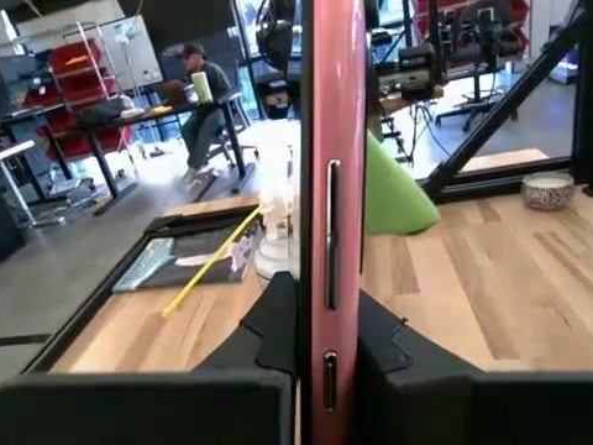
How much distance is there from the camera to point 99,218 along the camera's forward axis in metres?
3.743

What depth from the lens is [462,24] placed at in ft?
9.693

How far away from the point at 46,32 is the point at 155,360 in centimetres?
518.2

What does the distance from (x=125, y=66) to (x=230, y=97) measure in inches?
77.43

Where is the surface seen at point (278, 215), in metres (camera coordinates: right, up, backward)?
(-0.012, 0.004, -0.268)

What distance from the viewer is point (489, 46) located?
2758mm

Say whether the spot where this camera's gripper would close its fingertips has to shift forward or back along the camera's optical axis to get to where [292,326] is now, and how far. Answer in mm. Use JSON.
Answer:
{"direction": "back", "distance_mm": 35}

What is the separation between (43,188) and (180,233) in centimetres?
446.7

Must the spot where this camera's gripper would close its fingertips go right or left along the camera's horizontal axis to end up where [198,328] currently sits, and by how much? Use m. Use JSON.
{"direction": "left", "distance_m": 0.129}

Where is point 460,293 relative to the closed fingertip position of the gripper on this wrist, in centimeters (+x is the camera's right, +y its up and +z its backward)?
(17.8, -5.9, -34.5)

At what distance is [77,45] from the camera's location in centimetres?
430.7

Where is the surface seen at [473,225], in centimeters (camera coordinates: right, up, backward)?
(25.0, -0.5, -57.8)

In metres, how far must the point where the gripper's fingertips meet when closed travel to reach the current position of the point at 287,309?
0.029

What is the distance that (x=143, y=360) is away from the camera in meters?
0.462

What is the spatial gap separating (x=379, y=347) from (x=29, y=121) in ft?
16.383

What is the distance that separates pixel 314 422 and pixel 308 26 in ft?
0.222

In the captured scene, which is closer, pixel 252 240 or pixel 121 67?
pixel 252 240

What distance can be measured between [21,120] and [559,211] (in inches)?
187.54

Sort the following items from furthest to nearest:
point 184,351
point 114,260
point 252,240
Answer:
point 114,260, point 252,240, point 184,351

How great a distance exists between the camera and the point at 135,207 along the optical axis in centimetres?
380.2

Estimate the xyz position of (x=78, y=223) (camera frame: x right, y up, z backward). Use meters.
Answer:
(-2.123, -0.006, -3.771)

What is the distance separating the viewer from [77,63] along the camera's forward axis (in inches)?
169.68

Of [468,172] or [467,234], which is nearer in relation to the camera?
[467,234]

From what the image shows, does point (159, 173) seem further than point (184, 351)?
Yes

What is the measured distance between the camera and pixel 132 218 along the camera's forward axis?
139.26 inches

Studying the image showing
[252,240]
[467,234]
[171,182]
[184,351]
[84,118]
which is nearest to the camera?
[184,351]

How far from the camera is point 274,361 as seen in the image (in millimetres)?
61
